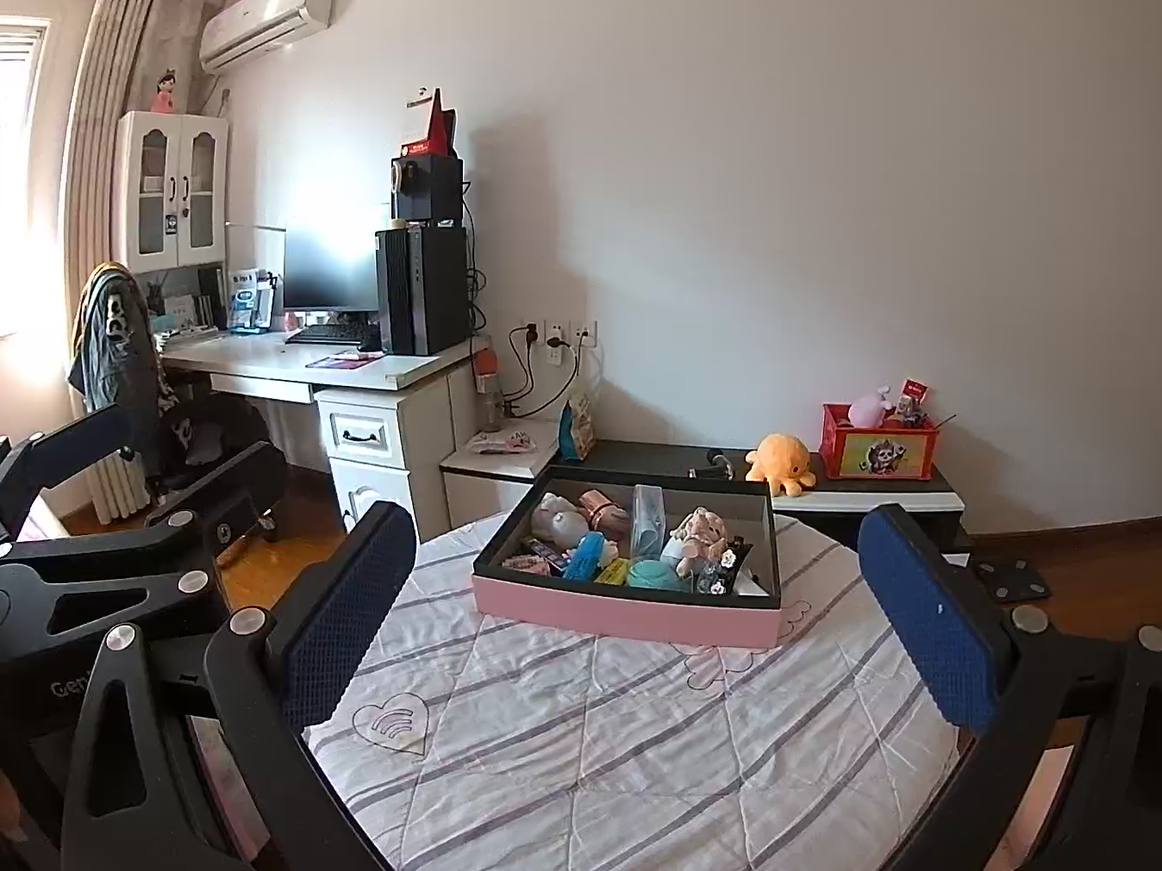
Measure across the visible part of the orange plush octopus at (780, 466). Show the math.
Actual size ≈ 15.2 cm
Endpoints: (779, 433), (781, 490)
Size in pixels = √((781 − 779)² + (490 − 433)²) = 57 px
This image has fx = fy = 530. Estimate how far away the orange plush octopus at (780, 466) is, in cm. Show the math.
Depth = focal length × actual size / size in pixels = 530 × 15.2 / 57 = 141.3 cm
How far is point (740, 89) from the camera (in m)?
1.447
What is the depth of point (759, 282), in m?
1.544
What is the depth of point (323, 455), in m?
2.026
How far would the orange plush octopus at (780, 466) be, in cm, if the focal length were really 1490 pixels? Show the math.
Depth = focal length × actual size / size in pixels = 1490 × 15.2 / 57 = 397.3 cm
